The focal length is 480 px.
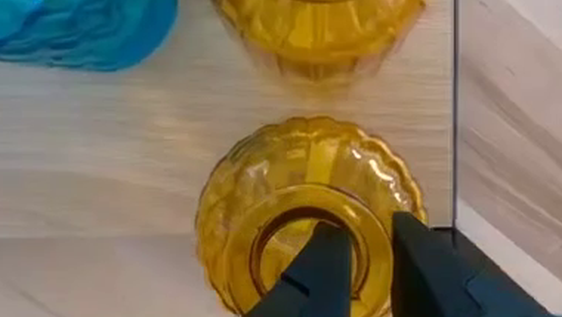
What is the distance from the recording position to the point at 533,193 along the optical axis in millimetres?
233

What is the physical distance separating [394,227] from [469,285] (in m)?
0.027

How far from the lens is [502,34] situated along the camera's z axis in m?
0.224

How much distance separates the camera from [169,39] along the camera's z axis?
0.630 feet

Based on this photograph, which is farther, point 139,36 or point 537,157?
point 537,157

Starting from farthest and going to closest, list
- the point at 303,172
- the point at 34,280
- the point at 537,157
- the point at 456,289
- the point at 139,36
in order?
1. the point at 34,280
2. the point at 537,157
3. the point at 139,36
4. the point at 303,172
5. the point at 456,289

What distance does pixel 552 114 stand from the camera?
0.227m

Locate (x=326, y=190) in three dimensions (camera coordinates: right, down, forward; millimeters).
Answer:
(10, 7, 99)

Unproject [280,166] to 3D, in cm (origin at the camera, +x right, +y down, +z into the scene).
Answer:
(0.0, 0.2, 10.7)

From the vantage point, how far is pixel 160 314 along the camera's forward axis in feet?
0.832

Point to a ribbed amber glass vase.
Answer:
(256, 187)

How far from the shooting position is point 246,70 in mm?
192

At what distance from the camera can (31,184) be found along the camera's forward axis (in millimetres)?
204

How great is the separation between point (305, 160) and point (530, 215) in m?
0.177

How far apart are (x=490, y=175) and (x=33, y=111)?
0.208 meters

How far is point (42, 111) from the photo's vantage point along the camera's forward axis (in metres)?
0.200

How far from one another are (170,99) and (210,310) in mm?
116

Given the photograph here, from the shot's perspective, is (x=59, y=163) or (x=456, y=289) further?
(x=59, y=163)
